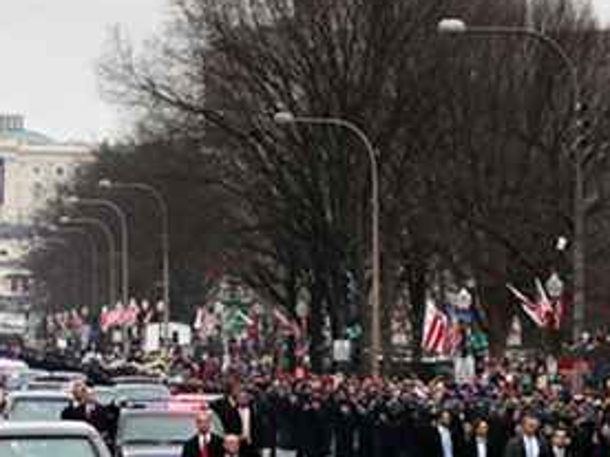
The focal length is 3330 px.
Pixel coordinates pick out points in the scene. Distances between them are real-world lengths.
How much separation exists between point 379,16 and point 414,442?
1135 inches

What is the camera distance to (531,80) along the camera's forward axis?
79.5 meters

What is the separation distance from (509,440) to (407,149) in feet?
122

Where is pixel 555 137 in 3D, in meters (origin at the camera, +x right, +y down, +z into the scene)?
(5.85, -2.11, 77.66)

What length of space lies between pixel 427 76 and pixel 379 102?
145 centimetres

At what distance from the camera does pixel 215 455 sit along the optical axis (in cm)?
3070

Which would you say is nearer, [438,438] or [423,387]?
[438,438]

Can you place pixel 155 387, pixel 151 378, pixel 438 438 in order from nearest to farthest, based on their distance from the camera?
pixel 438 438
pixel 155 387
pixel 151 378

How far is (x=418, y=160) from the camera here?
7714 cm

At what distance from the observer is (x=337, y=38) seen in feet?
255

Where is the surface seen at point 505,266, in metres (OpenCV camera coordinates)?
(4.63, 0.87, 77.07)

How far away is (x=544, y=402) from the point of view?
44.8 metres

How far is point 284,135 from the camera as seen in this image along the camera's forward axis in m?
80.0

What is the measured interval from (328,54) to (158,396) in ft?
65.5

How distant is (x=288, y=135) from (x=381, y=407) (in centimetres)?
2661

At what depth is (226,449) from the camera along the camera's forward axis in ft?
99.6

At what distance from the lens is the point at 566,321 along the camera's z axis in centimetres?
7643

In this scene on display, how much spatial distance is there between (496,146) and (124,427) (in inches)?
1374

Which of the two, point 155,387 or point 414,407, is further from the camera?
point 155,387

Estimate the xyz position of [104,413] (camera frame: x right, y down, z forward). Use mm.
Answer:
(-3079, 2857, 51249)

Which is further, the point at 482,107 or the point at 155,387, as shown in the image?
the point at 482,107

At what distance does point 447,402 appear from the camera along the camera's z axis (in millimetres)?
46350

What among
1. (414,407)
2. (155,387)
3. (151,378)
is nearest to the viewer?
(414,407)
